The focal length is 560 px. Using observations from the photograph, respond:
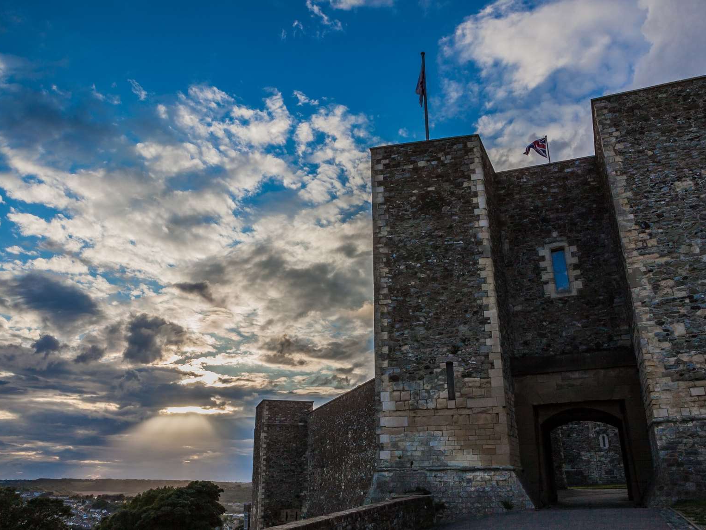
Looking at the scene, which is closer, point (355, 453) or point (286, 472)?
point (355, 453)

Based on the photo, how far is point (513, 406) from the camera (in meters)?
13.6

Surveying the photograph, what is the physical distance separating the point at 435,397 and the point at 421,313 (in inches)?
80.8

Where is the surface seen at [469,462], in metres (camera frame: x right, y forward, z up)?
(2.59, 12.38, -4.38)

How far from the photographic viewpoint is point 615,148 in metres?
13.4

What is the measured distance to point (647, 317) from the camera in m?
11.9

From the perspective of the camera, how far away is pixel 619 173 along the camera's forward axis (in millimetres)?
13164

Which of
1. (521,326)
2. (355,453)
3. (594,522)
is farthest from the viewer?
(355,453)

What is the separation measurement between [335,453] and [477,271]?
1523cm

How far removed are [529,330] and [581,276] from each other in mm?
1926

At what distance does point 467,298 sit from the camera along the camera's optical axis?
44.6ft

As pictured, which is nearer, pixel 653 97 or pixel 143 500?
pixel 653 97

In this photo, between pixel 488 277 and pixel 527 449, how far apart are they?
4.28 meters

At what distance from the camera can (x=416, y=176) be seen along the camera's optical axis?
15.4 metres

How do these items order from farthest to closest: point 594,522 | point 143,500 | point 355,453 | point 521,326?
point 143,500, point 355,453, point 521,326, point 594,522

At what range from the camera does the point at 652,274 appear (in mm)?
12163

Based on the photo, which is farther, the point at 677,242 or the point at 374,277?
the point at 374,277

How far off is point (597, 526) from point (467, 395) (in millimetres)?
4239

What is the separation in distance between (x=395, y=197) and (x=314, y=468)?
18962mm

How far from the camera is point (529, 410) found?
45.4ft

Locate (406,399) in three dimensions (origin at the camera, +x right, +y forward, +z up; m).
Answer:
(1.27, 13.25, -3.19)

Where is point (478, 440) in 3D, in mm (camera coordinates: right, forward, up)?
(2819, 12518, -3935)

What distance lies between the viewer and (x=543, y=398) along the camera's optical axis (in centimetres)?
1377
